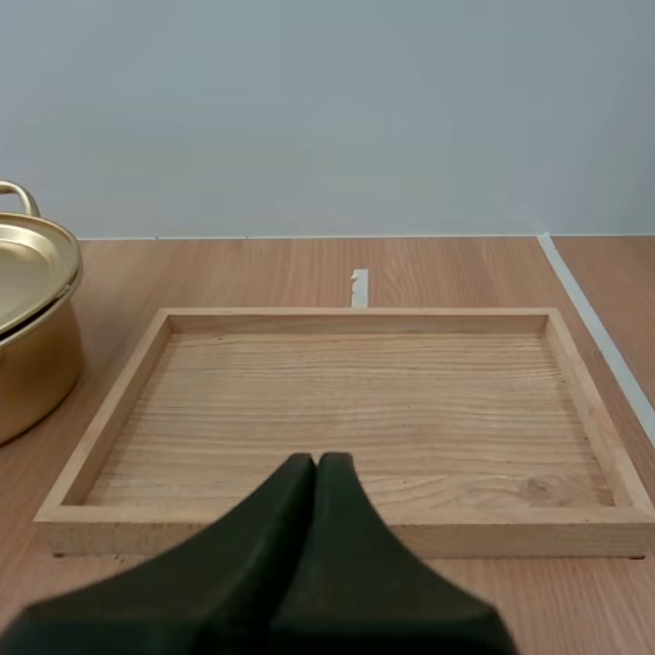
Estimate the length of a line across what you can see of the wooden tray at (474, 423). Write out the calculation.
Physical size: about 25.8 cm
Opposite edges: (86, 432), (616, 432)
Apparent size = 616 - 86 = 530 px
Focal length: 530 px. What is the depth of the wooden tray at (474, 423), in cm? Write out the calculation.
Distance from the camera = focal length * physical size / apparent size = 530 * 25.8 / 530 = 25.8 cm
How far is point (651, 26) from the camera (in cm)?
37.1
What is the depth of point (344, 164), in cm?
43.6
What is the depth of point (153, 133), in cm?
41.8
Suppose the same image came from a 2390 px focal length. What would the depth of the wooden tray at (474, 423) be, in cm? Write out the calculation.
Distance from the camera = focal length * physical size / apparent size = 2390 * 25.8 / 530 = 116.3 cm
